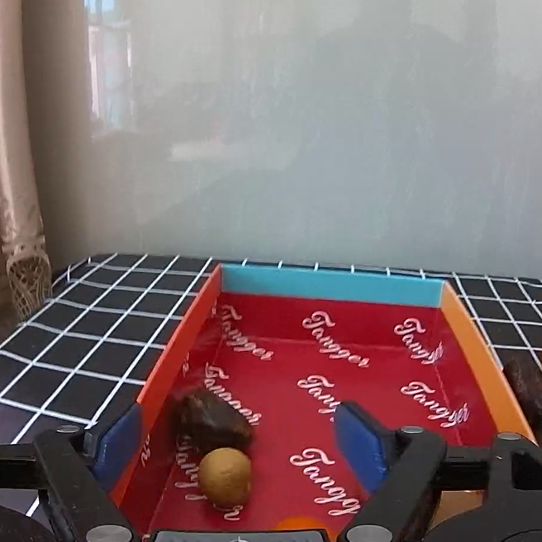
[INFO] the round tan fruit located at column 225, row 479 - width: 0.9 in
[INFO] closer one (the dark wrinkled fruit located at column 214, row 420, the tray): the dark wrinkled fruit
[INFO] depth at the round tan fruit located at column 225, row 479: 7.1 in
